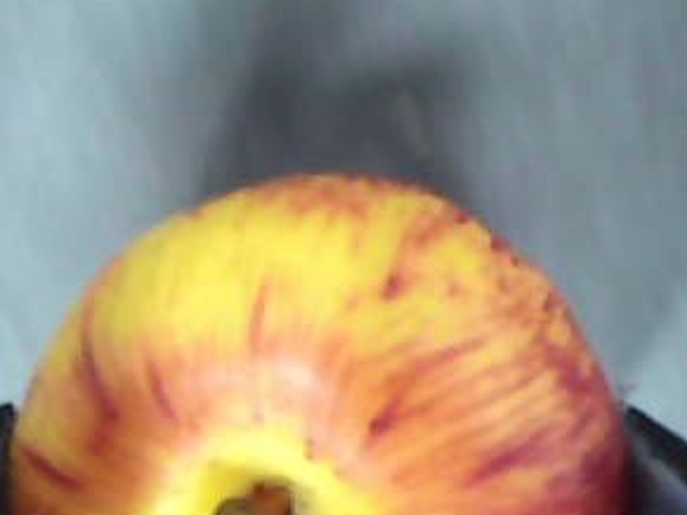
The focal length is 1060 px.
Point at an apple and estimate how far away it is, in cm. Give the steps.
Pixel: (319, 452)
Edges: (8, 485), (626, 485)
Size in the image = 626 - 8 = 618 px
Physical size ≈ 6.4 cm
Distance = focal length * physical size / size in the image = 1060 * 6.4 / 618 = 11.0 cm
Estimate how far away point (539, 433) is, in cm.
10.1
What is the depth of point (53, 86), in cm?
16.4
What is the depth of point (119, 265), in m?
0.113
